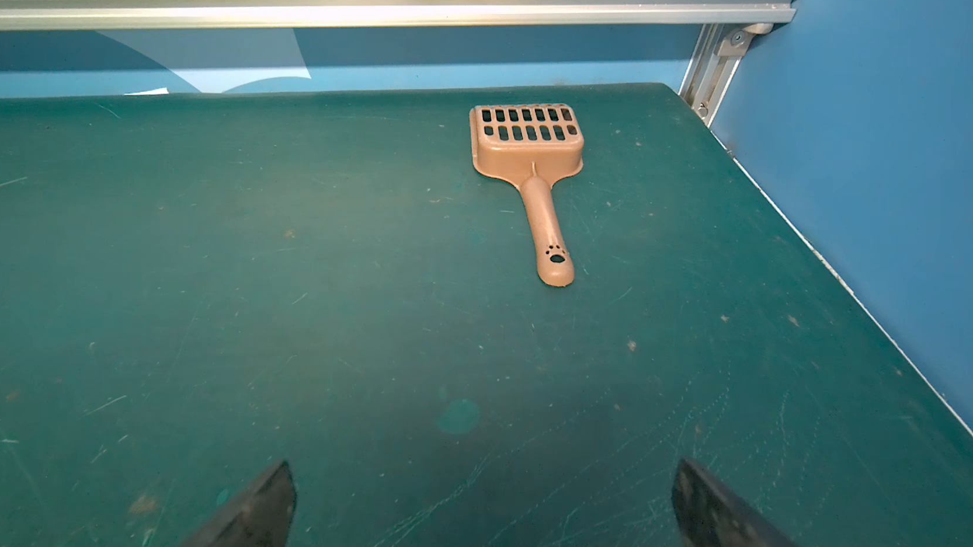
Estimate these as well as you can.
**how much do we shift the wrist sideways to center the fingers on the brown slotted scoop @ (x=530, y=142)
Give it in centimetres.**
The left/right gap between the gripper fingers and the brown slotted scoop @ (x=530, y=142) measures 4.0 cm to the right.

**How far is the brown slotted scoop @ (x=530, y=142) beyond where the jaws currently end, along the gripper axis, in centimetres?**
The remaining forward travel before the fingers are even with the brown slotted scoop @ (x=530, y=142) is 25.5 cm.

